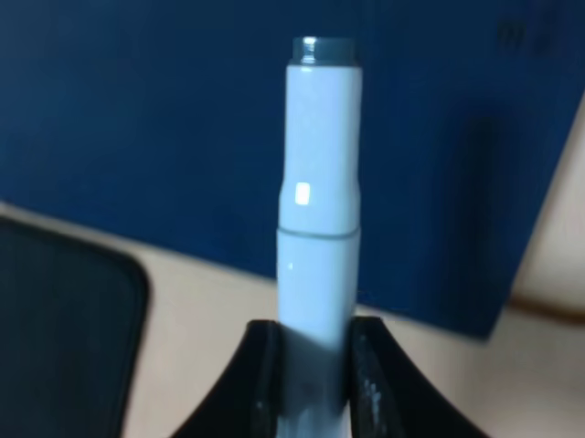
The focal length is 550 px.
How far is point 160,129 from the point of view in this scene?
0.634 ft

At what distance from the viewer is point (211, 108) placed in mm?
189

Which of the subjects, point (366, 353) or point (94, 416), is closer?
point (366, 353)

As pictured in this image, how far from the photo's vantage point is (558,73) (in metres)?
0.173

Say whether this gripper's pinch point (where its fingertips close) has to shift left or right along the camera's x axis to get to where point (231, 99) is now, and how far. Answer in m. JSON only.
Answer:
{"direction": "left", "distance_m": 0.025}

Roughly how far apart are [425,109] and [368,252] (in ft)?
0.174

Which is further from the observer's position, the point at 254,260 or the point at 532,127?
the point at 254,260

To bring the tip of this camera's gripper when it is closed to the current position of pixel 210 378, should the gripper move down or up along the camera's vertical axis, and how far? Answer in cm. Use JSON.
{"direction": "down", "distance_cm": 3.5}

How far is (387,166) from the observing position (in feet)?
0.618

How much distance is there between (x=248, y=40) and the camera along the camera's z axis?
18.3cm

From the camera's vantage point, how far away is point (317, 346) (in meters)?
0.108

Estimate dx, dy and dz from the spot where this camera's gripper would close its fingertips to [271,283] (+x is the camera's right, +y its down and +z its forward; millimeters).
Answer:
(-12, -6, 98)

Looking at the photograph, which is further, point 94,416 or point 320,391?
point 94,416

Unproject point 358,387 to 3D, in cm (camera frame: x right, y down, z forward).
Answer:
(1.3, 3.1, 10.5)

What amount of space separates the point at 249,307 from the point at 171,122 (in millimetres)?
80

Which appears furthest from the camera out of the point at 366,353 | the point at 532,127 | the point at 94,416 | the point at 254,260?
the point at 94,416

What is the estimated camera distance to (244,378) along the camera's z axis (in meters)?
0.092

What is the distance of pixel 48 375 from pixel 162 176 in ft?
0.340

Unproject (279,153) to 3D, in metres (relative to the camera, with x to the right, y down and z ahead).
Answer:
(-0.004, -0.024, 0.191)

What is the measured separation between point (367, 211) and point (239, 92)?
60 millimetres

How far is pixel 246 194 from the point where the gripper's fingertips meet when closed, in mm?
88

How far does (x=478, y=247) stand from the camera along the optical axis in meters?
0.192

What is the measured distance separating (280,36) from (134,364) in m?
0.147

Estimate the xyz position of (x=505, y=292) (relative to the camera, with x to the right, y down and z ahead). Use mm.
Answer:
(77, 25, 198)

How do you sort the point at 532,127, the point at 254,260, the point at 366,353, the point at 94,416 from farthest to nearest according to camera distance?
the point at 94,416
the point at 254,260
the point at 532,127
the point at 366,353

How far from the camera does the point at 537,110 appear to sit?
0.579ft
